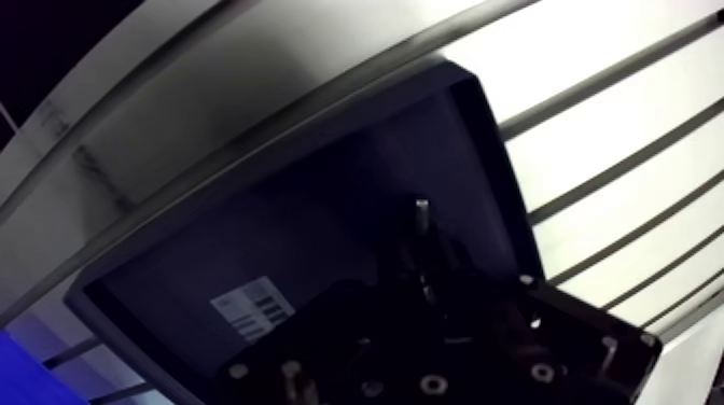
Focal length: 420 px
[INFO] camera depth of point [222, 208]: 173 millimeters
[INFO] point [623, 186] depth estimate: 183 millimeters
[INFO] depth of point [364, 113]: 144 millimeters
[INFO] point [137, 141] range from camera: 162 millimeters
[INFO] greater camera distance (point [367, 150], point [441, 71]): point [367, 150]
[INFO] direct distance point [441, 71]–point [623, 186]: 128 millimeters
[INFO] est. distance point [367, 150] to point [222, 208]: 67 millimeters
